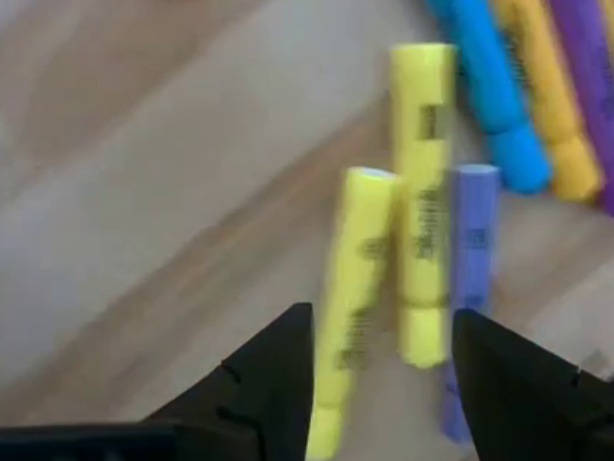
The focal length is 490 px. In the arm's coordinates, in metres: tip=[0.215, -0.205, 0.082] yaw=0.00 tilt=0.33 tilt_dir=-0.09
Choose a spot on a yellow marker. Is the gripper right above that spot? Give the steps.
Yellow marker: pixel (365, 210)
Where the gripper would land: (306, 222)
Gap right in the picture ≈ 0.016 m
Gap up in the picture ≈ 0.008 m
Picture right, in the arm's axes = (cos(yaw), sin(yaw)) = (cos(0.00), sin(0.00)) = (1.000, 0.000)
Picture up, in the arm's axes = (-sin(yaw), cos(yaw)) = (0.000, 1.000)
Move = gap right · picture right + gap up · picture up = 0.016 · (1.000, 0.000) + 0.008 · (0.000, 1.000) = (0.016, 0.008) m
Target = tip + move = (0.215, -0.205) + (0.016, 0.008) = (0.231, -0.197) m
Distance to move = √(0.016² + 0.008²) = 0.018 m
Lined up (within 0.02 m)? 0.018 < 0.02, so yes
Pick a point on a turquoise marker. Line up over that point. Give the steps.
Turquoise marker: pixel (482, 42)
Where the gripper would land: (306, 222)
Gap right in the picture ≈ 0.055 m
Gap up in the picture ≈ 0.061 m
Picture right, in the arm's axes = (cos(yaw), sin(yaw)) = (cos(0.00), sin(0.00)) = (1.000, 0.000)
Picture up, in the arm's axes = (-sin(yaw), cos(yaw)) = (0.000, 1.000)
Move = gap right · picture right + gap up · picture up = 0.055 · (1.000, 0.000) + 0.061 · (0.000, 1.000) = (0.055, 0.061) m
Target = tip + move = (0.215, -0.205) + (0.055, 0.061) = (0.270, -0.144) m
Distance to move = √(0.055² + 0.061²) = 0.082 m
Lined up to begin with (within 0.02 m)? 0.082 ≥ 0.02, so no
